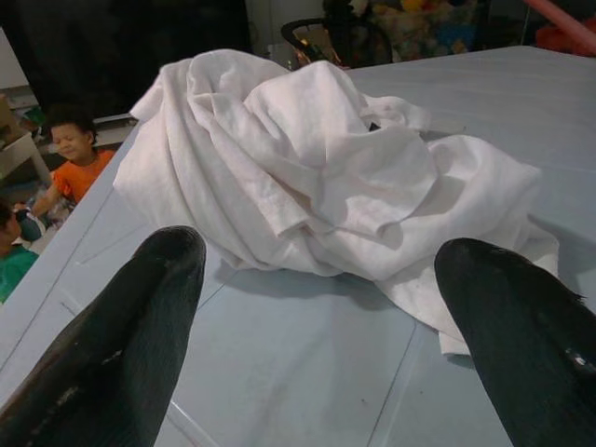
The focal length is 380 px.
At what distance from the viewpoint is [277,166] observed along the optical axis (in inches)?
7.90

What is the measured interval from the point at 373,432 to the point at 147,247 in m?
0.119

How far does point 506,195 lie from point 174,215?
0.181 meters

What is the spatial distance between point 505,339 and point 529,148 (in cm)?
35.8

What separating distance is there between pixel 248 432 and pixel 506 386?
0.114m

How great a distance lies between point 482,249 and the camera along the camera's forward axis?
0.295 feet

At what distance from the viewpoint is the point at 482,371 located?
0.272 feet

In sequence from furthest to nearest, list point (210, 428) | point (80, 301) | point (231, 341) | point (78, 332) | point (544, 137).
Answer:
point (544, 137), point (80, 301), point (231, 341), point (210, 428), point (78, 332)

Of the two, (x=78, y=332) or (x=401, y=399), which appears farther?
(x=401, y=399)

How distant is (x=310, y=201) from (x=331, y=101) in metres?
0.056

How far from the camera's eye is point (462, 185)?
0.681ft

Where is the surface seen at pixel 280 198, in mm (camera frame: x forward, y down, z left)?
(196, -12, 11)

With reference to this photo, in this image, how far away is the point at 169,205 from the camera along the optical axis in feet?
0.678

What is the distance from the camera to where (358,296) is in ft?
0.700

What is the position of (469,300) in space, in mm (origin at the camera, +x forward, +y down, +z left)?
(88, 18, -39)

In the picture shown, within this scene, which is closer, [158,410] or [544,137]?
[158,410]

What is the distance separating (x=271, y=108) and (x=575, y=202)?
0.233 metres

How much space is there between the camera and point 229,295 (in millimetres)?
223

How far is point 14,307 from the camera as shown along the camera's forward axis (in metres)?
0.238

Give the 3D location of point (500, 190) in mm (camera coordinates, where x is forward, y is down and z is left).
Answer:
(205, -17, -107)

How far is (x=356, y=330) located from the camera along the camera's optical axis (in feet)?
0.636

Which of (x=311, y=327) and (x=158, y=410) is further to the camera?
(x=311, y=327)

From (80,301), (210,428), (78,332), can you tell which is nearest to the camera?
(78,332)
